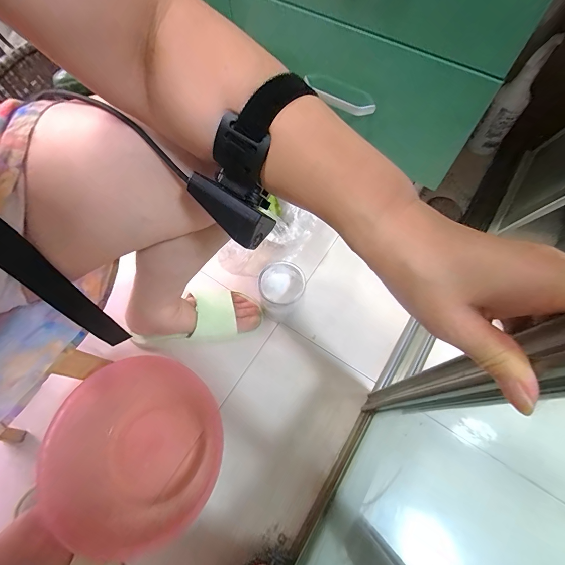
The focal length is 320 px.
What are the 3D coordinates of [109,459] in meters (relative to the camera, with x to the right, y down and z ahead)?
(-0.279, 0.285, 0.524)

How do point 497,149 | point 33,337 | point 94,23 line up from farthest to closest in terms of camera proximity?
point 497,149 > point 33,337 > point 94,23

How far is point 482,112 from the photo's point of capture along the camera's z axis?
689mm

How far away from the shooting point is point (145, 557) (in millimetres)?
503

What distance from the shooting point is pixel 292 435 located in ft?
1.823

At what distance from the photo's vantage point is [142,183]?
0.289 meters

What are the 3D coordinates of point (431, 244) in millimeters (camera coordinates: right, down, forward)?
(76, -20, 166)

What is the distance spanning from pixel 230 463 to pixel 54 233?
433 millimetres

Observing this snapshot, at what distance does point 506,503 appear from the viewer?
1.615 feet

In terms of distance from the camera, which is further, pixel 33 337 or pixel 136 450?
pixel 136 450

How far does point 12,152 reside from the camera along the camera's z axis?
0.281 meters

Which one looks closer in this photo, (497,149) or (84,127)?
(84,127)

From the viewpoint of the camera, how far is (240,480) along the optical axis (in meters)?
0.526

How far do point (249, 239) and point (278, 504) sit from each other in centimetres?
46.3

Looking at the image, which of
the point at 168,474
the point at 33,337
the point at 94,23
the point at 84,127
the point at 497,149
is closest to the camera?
the point at 94,23

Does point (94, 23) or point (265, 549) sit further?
point (265, 549)

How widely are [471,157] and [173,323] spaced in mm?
839

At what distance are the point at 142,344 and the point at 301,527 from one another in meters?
0.405

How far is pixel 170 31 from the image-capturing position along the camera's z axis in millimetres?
207

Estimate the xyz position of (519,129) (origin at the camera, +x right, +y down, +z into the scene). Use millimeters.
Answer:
(556, -359, 761)

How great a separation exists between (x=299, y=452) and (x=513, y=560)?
1.090ft

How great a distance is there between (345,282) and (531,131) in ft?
1.867

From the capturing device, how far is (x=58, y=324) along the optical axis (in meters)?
0.440
